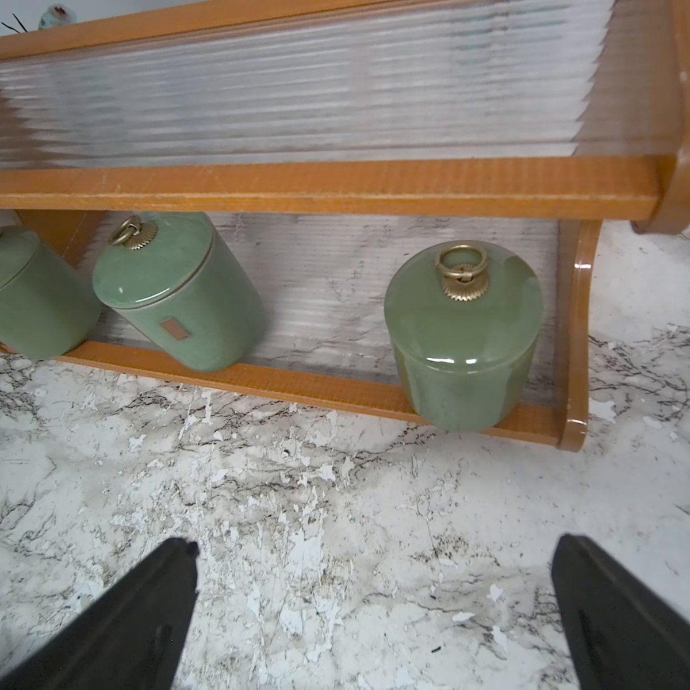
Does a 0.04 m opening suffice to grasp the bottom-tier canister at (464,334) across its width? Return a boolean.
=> false
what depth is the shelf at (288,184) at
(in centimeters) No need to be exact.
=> 16 cm
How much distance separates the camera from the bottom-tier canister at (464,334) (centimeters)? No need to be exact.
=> 17 cm
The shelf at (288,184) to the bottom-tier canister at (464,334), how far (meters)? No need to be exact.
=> 0.10 m
